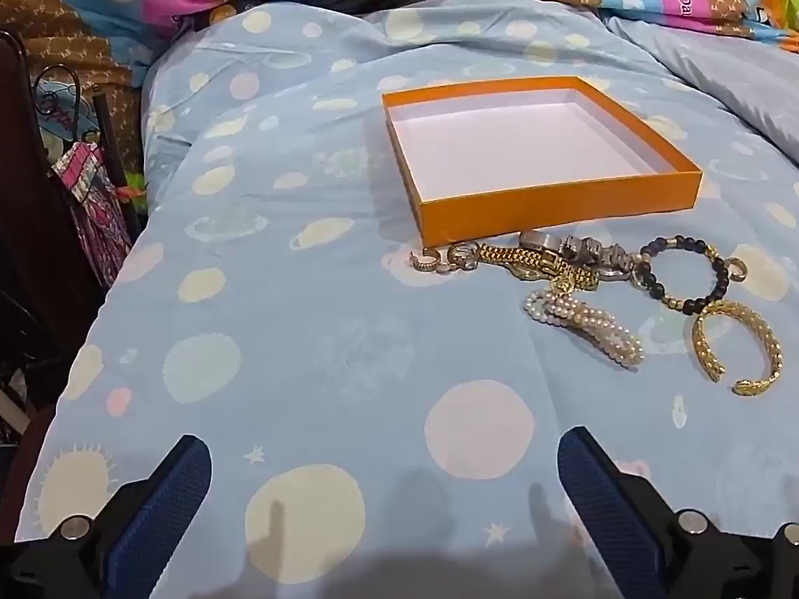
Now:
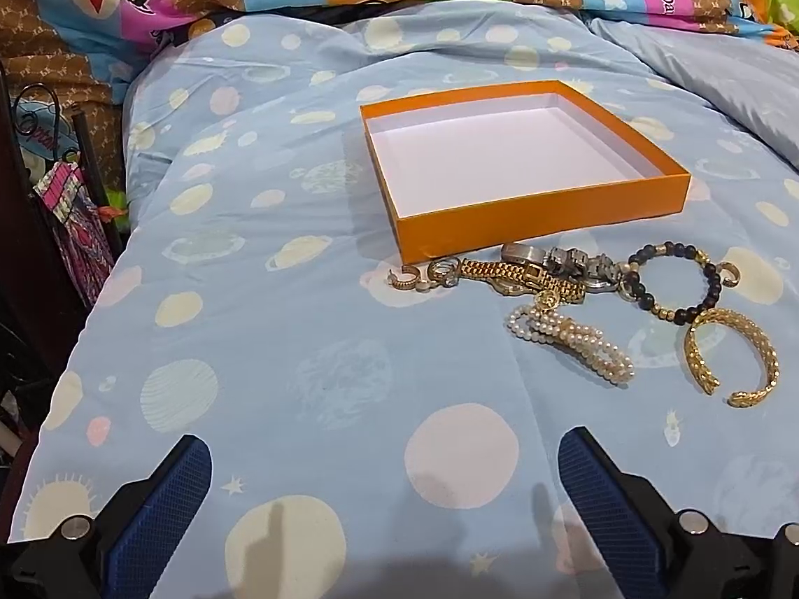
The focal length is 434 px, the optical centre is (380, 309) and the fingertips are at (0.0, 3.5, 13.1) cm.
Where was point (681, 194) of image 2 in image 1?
[693, 190]
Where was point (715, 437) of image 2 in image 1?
[719, 422]
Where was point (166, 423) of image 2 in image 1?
[188, 394]
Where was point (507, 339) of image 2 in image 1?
[523, 321]
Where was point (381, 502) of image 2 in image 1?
[399, 472]
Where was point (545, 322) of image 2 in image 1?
[560, 305]
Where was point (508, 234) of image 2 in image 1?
[526, 221]
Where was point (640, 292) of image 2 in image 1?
[651, 282]
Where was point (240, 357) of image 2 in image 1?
[263, 332]
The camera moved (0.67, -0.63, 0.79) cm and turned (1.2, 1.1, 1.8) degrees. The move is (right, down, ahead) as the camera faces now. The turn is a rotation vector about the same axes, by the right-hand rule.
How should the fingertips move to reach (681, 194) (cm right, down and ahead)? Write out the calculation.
Same point in image 1: (693, 190)
Lens distortion: too large to triangulate
Depth ≈ 23.5 cm
Right of the camera ≈ 20.5 cm
Down from the camera ≈ -7.9 cm
From the fingertips = (right, down, depth) - fingertips = (20.5, -7.9, 23.5) - (0.0, 3.5, 13.1) = (20.5, -11.4, 10.4) cm
Between the fingers? no
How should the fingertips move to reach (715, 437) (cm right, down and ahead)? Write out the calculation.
Same point in image 1: (719, 422)
Lens distortion: too large to triangulate
Depth ≈ 14.5 cm
Right of the camera ≈ 15.0 cm
Down from the camera ≈ 5.7 cm
From the fingertips = (right, down, depth) - fingertips = (15.0, 5.7, 14.5) - (0.0, 3.5, 13.1) = (15.0, 2.2, 1.4) cm
Between the fingers? no
